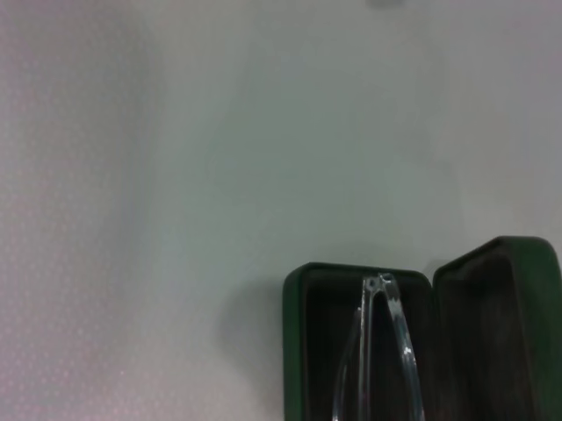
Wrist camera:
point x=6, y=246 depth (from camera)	18.5 centimeters.
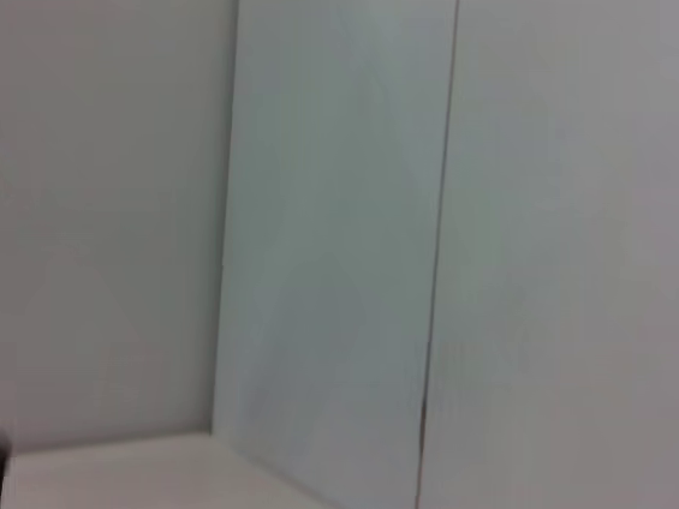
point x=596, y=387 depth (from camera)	55.1 centimeters.
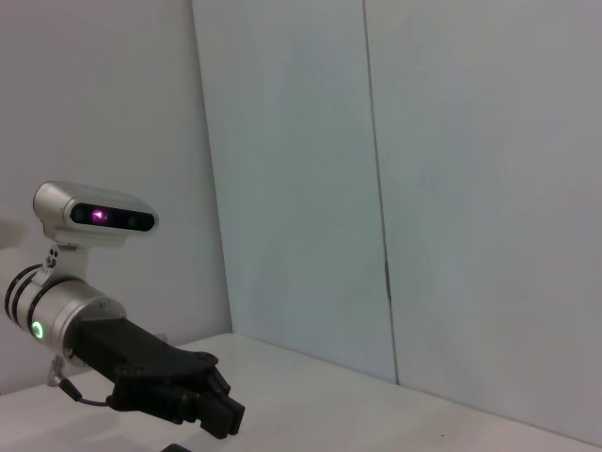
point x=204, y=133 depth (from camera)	102.3 centimeters.
